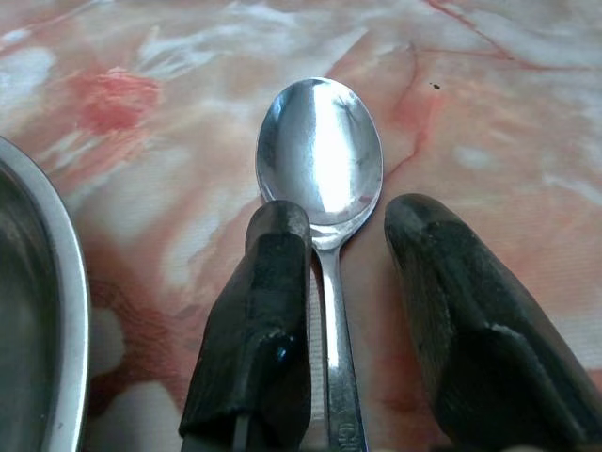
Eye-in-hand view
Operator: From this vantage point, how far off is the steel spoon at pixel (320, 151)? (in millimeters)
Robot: 132 millimeters.
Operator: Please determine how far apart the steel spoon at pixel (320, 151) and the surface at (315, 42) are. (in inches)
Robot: 3.2 inches.
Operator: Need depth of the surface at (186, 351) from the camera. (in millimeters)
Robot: 99 millimeters.
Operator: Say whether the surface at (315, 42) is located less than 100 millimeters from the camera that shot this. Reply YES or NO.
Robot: NO.
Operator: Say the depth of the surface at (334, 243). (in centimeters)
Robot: 11.7 centimeters.
